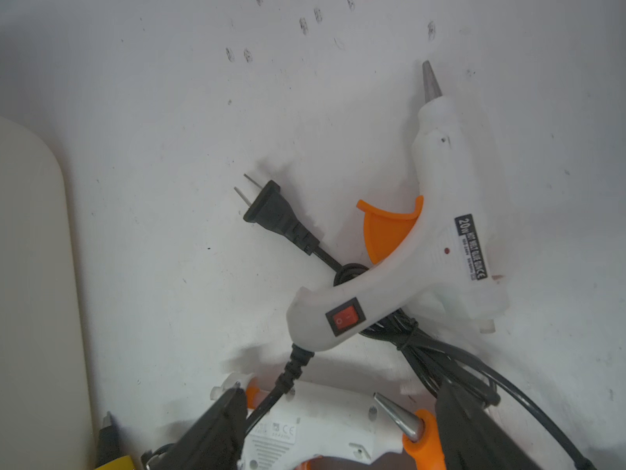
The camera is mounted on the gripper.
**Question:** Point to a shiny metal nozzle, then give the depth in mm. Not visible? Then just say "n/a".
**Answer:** (430,81), 146 mm

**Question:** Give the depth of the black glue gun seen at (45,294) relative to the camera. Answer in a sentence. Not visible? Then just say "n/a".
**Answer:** n/a

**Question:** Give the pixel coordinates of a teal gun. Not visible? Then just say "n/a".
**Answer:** n/a

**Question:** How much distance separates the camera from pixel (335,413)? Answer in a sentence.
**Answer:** I'd say 131 mm.

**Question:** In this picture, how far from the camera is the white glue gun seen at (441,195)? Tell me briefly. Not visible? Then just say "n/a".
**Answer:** About 129 mm from the camera.

